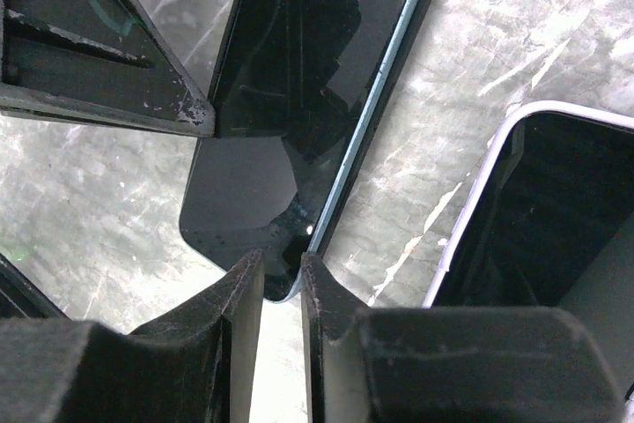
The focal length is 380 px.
(1) How far are the gripper fingertips from the white-rimmed dark slab at pixel <551, 212>?
Solution: 9.6 cm.
(2) How far are the gripper fingertips from the dark glossy phone at pixel <269, 203>?
Solution: 2.6 cm.
